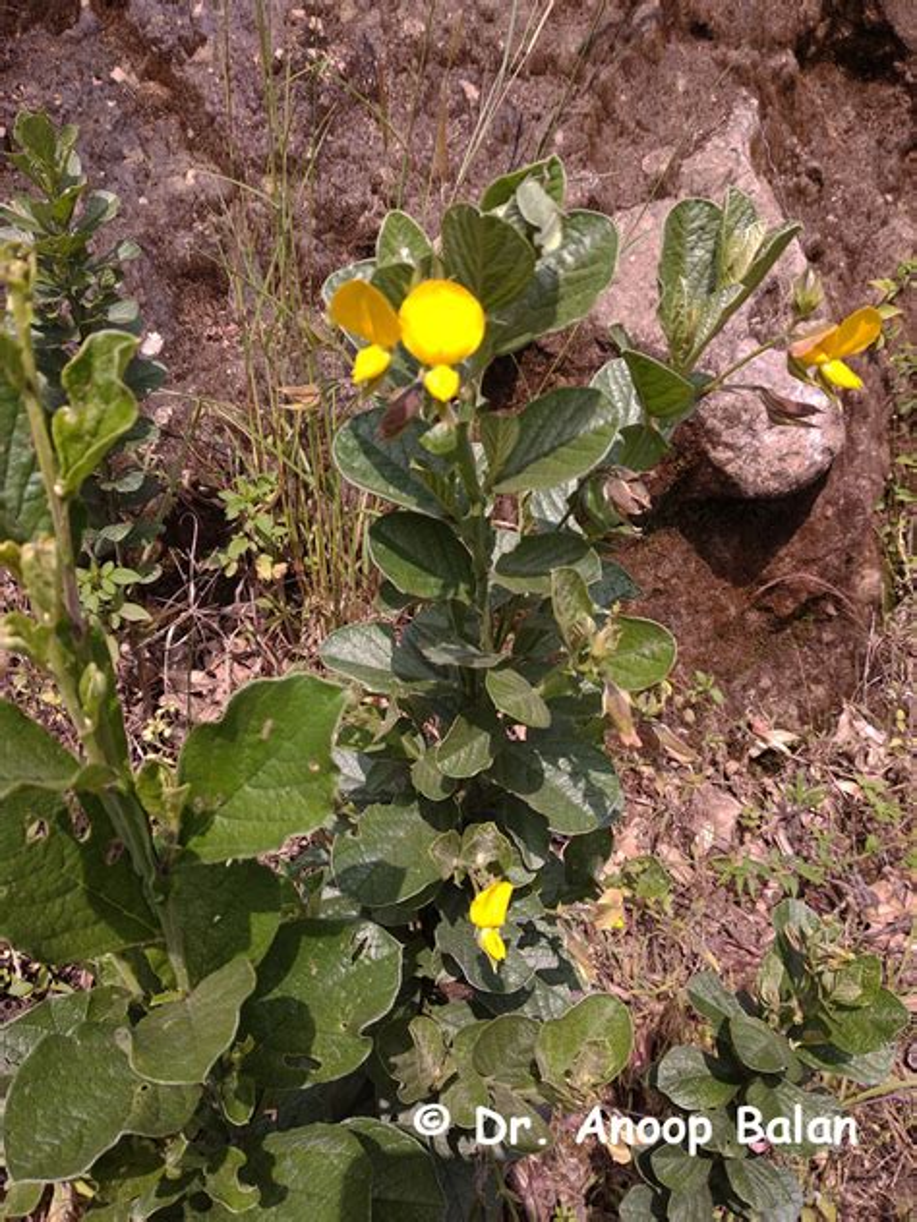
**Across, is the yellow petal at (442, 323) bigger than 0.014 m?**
yes

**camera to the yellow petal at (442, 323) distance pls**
It's about 0.446 m away.

